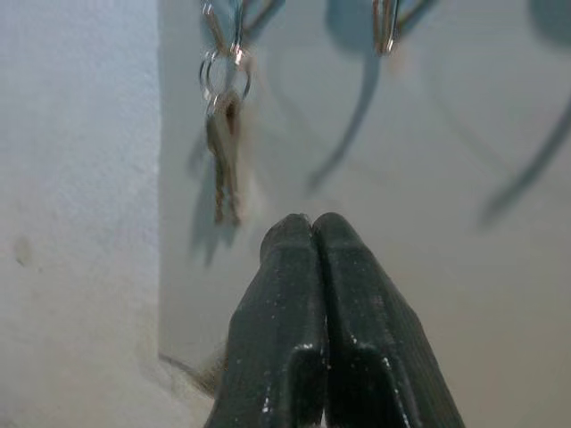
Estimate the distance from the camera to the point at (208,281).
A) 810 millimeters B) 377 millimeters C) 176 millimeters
C
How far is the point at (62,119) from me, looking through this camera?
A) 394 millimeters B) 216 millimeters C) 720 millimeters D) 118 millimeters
B
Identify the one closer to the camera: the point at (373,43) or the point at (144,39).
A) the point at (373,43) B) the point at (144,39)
A
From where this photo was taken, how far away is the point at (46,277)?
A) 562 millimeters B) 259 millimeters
B
